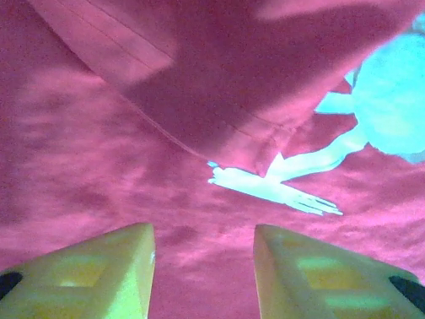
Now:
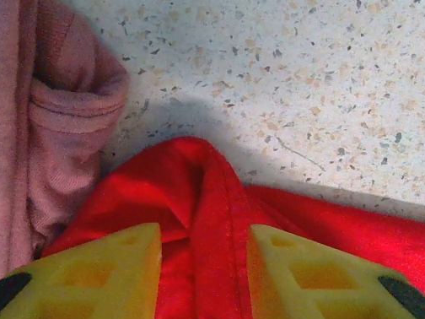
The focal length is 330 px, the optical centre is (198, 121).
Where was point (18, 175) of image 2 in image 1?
out of view
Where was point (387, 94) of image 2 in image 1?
out of view
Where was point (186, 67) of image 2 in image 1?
out of view
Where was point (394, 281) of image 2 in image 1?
on the gripper
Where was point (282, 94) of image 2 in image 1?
out of view
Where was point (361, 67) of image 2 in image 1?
out of view
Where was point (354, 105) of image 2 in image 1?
out of view
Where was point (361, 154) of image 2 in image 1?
out of view
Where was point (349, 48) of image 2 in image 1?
out of view
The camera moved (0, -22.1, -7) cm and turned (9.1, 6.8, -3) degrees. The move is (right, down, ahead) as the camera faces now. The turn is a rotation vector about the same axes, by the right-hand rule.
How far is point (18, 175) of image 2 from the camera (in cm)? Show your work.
In image 1: out of view, so can't triangulate
Depth ≈ 9.9 cm
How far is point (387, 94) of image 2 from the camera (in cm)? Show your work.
In image 1: out of view, so can't triangulate
Depth ≈ 13.6 cm
